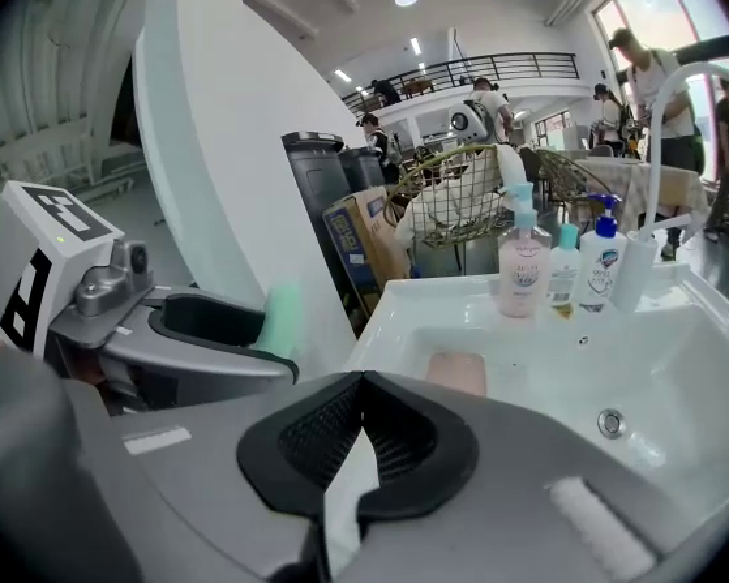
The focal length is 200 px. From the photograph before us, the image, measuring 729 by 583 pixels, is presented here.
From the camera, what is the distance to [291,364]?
0.110 m

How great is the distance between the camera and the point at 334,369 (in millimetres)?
620

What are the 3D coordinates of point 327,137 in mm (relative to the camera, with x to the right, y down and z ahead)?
(-182, -767, 813)

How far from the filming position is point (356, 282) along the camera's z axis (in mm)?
903

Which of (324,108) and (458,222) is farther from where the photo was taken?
(324,108)

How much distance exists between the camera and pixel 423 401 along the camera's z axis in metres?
0.069

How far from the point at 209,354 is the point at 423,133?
620.0 cm

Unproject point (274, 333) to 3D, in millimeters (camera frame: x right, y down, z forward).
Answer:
(-58, 28, 121)

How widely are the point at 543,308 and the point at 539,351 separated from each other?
6.9 centimetres

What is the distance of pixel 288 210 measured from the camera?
0.461m

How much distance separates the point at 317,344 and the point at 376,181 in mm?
1540

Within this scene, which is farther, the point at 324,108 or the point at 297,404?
the point at 324,108

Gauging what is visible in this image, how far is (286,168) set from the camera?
444 millimetres

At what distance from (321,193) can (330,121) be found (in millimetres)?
2528

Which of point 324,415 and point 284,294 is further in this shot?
point 284,294

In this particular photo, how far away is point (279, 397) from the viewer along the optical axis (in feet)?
0.236

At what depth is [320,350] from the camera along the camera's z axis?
55.9 cm
